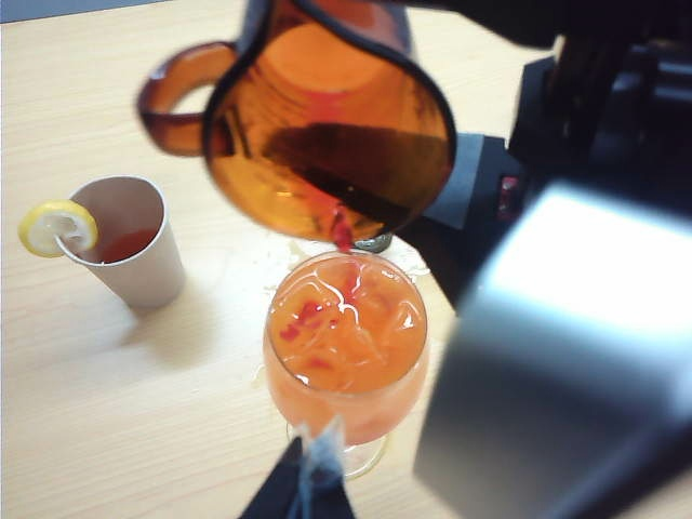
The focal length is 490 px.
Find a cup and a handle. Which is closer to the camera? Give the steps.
Cup: pixel (135, 258), depth ≈ 32.8 cm
Handle: pixel (196, 67), depth ≈ 13.7 cm
Depths: 13.7 < 32.8
Closer to the camera: handle
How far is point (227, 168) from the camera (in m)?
0.12
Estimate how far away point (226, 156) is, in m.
0.12
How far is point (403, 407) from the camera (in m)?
0.21
